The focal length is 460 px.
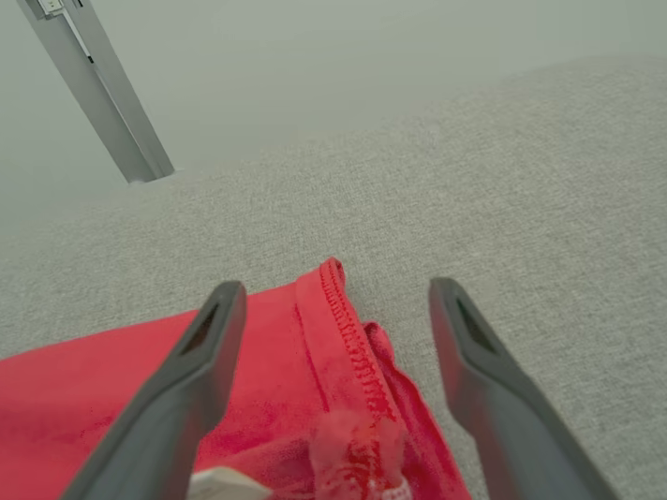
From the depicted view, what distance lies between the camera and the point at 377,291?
209mm

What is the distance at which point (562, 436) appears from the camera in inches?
2.72

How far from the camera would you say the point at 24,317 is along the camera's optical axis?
0.815ft

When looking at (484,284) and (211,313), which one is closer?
(211,313)

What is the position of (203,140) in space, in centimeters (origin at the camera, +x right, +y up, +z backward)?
(-18.2, 15.4, -65.1)

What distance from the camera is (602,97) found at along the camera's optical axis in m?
0.311

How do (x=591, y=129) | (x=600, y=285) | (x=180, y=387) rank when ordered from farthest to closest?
(x=591, y=129) → (x=600, y=285) → (x=180, y=387)

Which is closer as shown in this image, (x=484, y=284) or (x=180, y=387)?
(x=180, y=387)

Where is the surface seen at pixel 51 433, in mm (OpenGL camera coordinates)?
(-99, -65, -158)

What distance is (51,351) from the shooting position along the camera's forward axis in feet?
0.617

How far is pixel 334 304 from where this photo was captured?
6.34 inches

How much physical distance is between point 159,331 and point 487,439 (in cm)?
14.6

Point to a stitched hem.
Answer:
(348, 331)

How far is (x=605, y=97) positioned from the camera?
310 mm

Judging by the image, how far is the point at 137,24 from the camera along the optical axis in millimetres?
551

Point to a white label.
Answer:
(217, 496)

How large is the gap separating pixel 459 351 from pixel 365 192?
194mm

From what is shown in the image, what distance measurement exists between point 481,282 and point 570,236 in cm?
5.0

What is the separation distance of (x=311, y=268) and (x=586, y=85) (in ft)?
0.825
